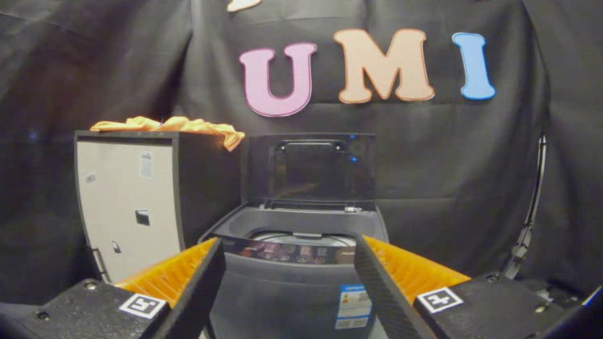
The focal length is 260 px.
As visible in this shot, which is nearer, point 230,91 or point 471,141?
point 471,141

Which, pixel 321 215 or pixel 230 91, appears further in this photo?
pixel 230 91

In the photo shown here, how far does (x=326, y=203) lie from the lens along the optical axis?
682 millimetres

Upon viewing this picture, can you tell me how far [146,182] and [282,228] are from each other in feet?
1.219

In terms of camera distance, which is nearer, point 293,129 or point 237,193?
point 237,193

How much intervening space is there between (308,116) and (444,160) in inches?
20.05

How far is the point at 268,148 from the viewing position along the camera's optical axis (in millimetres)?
694

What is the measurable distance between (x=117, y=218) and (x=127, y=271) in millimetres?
171

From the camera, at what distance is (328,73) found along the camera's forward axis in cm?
83.4

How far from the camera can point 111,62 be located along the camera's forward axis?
63.4cm

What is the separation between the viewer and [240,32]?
0.902 metres

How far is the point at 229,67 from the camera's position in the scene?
3.077 ft

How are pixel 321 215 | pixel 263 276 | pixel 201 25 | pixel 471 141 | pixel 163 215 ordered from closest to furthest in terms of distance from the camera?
pixel 263 276 → pixel 163 215 → pixel 321 215 → pixel 471 141 → pixel 201 25

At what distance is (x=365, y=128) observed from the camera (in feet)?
2.757

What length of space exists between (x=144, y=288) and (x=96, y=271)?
737 mm

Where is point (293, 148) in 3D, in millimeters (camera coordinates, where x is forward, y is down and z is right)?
(680, -64, -22)

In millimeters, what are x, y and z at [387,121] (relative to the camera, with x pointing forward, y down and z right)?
(819, -175, 288)

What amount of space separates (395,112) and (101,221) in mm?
939

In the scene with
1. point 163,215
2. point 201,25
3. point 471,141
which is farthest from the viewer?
point 201,25

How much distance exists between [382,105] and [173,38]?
900mm

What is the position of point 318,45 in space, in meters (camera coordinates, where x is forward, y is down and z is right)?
(0.826, -0.502, 0.065)

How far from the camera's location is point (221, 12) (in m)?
0.909

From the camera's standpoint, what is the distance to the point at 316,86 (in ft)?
2.801
